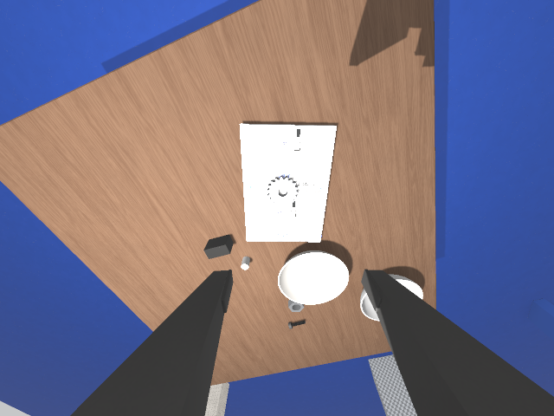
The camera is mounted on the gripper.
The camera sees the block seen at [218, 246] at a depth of 384 mm.
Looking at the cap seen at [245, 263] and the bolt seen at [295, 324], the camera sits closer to the cap.
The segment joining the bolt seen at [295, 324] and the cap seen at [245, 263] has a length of 239 mm.
